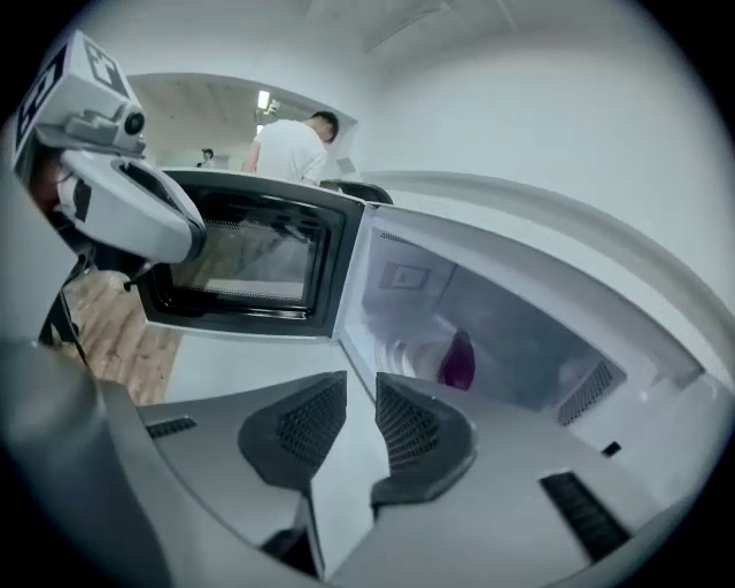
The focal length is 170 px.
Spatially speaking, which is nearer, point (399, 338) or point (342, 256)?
point (342, 256)

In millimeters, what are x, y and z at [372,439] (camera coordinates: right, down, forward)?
(12, 196, 186)

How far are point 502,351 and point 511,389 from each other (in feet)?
0.274

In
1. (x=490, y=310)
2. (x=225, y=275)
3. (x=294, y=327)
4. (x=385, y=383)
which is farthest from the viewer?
(x=490, y=310)

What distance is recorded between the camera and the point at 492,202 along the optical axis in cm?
95.1

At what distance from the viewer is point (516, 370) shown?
275 mm

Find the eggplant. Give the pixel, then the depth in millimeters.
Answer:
[457,358], 261 millimeters

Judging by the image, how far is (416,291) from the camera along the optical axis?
40.5cm

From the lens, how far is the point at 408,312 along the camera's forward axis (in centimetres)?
39.8

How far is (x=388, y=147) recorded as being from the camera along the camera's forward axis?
5.236ft

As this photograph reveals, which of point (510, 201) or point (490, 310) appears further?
point (510, 201)

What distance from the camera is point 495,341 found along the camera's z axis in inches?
12.66

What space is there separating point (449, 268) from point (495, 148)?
1.142m

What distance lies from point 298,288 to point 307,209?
0.124 metres

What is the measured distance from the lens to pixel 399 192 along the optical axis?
5.442ft

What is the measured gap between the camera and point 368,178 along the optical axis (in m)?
2.062

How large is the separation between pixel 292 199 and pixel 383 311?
0.259 meters

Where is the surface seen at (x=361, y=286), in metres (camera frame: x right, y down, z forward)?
(-0.004, -0.005, 0.281)
